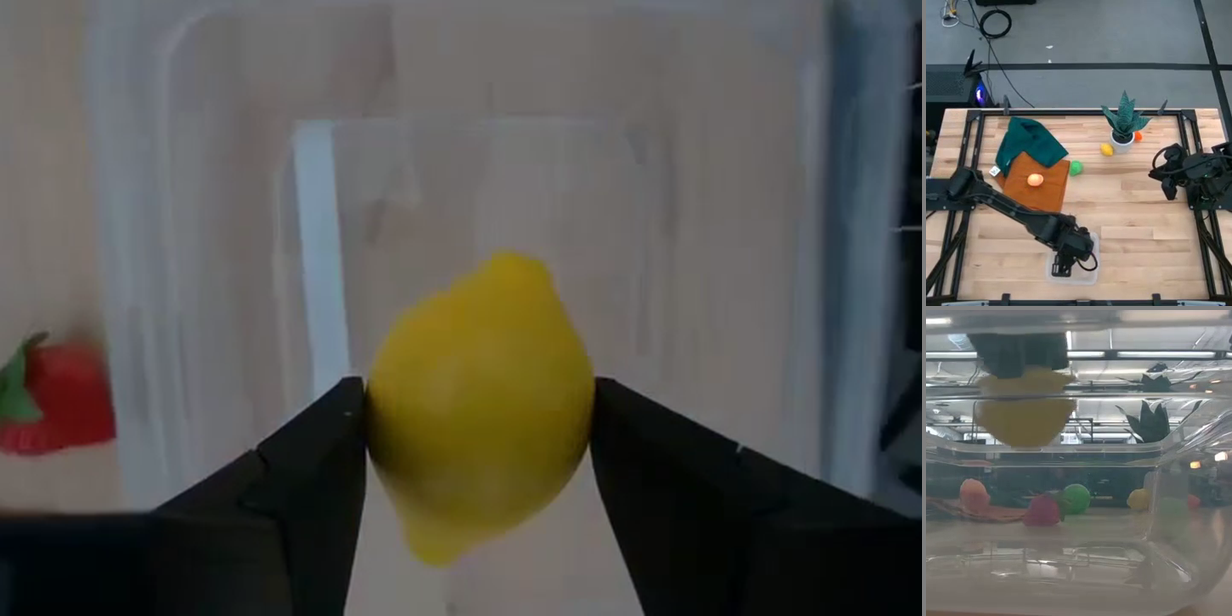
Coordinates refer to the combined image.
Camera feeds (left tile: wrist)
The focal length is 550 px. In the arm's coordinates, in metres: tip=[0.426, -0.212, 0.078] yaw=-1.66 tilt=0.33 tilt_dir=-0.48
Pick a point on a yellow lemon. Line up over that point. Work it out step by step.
Yellow lemon: pixel (478, 407)
Spot straight below the gripper: (477, 409)
Offset right in the picture ≈ -0.003 m
Offset up in the picture ≈ 0.005 m
Picture right, in the arm's axes = (cos(yaw), sin(yaw)) = (cos(-1.66), sin(-1.66)) = (-0.089, -0.996)
Picture up, in the arm's axes = (-sin(yaw), cos(yaw)) = (0.996, -0.089)
Move = offset right × picture right + offset up × picture up = -0.003 × (-0.089, -0.996) + 0.005 × (0.996, -0.089) = (0.005, 0.003) m
Target = tip + move = (0.426, -0.212) + (0.005, 0.003) = (0.431, -0.209) m
Distance to move = √(0.005² + 0.003²) = 0.006 m
Lined up already (within 0.02 m)? 0.006 < 0.02, so yes
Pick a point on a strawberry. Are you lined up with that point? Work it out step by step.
Strawberry: pixel (40, 398)
Spot straight below the gripper: (477, 409)
Offset right in the picture ≈ -0.109 m
Offset up in the picture ≈ -0.005 m
Picture right, in the arm's axes = (cos(yaw), sin(yaw)) = (cos(-1.66), sin(-1.66)) = (-0.089, -0.996)
Picture up, in the arm's axes = (-sin(yaw), cos(yaw)) = (0.996, -0.089)
Move = offset right × picture right + offset up × picture up = -0.109 × (-0.089, -0.996) + (-0.005) × (0.996, -0.089) = (0.005, 0.109) m
Target = tip + move = (0.426, -0.212) + (0.005, 0.109) = (0.431, -0.103) m
Distance to move = √(0.005² + 0.109²) = 0.109 m
Lined up (within 0.02 m)? 0.109 ≥ 0.02, so no
